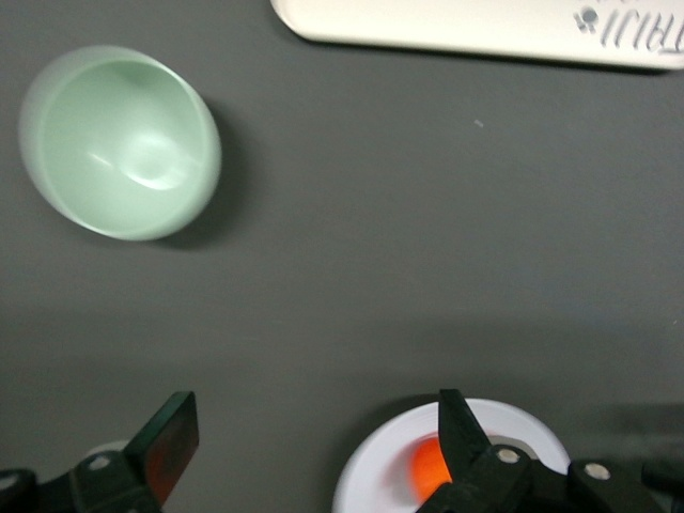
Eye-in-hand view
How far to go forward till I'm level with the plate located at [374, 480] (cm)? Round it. 21 centimeters
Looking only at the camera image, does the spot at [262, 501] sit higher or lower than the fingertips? lower
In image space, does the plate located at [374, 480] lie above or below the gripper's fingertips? below
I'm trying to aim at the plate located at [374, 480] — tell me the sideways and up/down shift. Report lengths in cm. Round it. 4 centimeters to the right, then 16 centimeters down
